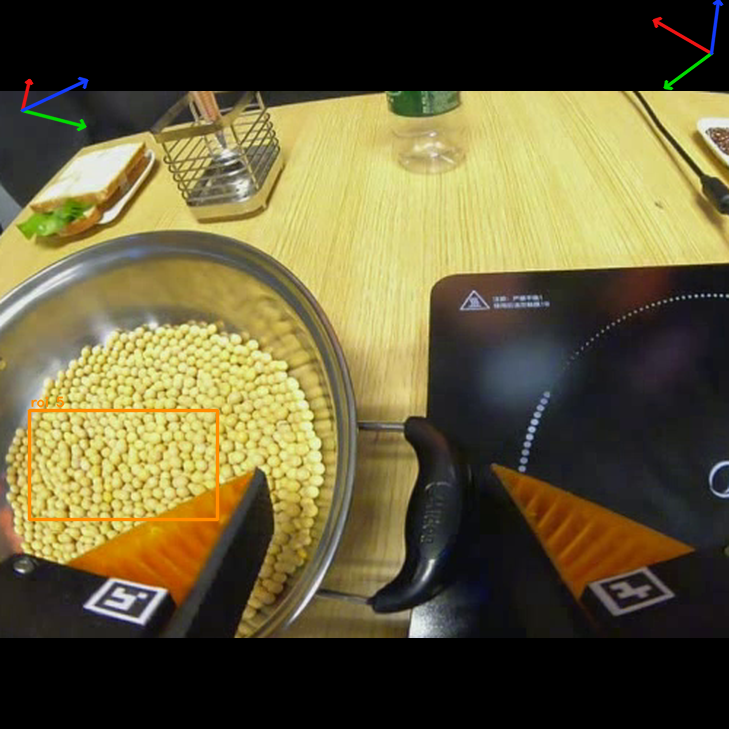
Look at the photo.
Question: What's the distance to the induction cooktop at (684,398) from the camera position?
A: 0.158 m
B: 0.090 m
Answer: A

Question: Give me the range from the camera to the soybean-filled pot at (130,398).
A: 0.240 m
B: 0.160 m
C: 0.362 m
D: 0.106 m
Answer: A

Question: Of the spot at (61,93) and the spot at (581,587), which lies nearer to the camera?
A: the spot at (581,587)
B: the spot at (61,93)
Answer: A

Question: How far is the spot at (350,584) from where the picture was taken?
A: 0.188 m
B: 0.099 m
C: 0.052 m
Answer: A

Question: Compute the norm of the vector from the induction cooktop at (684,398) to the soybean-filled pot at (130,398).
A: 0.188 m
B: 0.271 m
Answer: B

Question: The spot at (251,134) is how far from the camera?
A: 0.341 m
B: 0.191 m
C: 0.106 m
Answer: A

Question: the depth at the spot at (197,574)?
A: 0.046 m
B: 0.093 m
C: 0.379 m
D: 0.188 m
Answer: B

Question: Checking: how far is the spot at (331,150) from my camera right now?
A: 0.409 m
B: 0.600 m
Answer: A

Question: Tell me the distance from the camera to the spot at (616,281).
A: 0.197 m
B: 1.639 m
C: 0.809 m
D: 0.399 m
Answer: A

